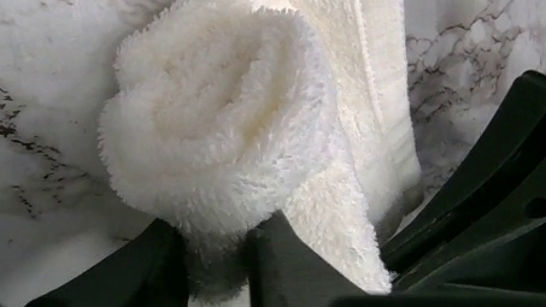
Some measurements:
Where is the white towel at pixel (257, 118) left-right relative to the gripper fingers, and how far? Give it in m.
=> 0.010 to the right
